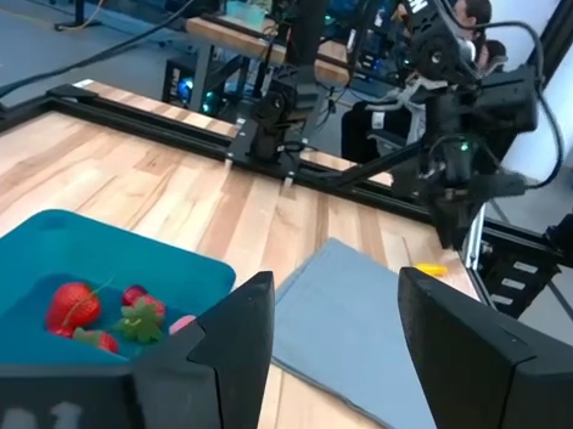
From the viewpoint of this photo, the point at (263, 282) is 9.7 centimetres away.
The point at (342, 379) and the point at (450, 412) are 31.8 centimetres apart.
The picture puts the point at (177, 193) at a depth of 56.8 centimetres.
